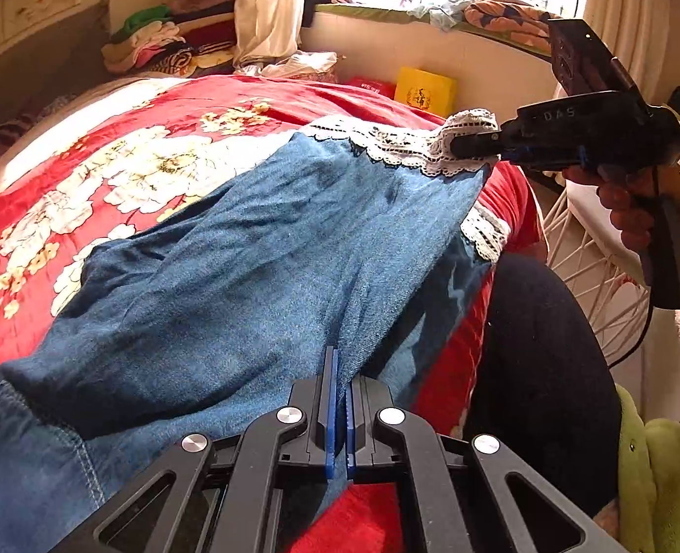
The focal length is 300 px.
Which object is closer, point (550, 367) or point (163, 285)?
point (163, 285)

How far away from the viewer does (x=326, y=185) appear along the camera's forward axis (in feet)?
0.692

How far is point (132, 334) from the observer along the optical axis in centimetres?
11.2

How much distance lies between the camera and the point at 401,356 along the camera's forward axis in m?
0.153

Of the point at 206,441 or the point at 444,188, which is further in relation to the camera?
the point at 444,188

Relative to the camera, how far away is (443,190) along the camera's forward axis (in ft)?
0.630

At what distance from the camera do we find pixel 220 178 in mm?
245

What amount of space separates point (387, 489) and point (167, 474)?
0.369 feet

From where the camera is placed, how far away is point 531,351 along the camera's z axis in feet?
0.705

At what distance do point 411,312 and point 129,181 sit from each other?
0.303 m

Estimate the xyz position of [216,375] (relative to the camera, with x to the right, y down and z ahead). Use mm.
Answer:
(-53, 42, 117)

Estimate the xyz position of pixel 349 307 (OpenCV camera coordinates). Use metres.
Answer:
(0.004, 0.014, 0.139)

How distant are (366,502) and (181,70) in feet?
5.782

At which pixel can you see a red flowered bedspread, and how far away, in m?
(94, 177), 0.263 m

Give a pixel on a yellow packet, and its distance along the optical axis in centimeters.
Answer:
(425, 91), 120.3 centimeters

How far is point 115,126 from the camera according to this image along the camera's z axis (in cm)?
39.3

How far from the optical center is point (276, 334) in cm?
13.6

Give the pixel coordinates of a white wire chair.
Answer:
(600,276)

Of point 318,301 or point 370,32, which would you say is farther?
point 370,32

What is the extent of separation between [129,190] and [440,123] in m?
0.401
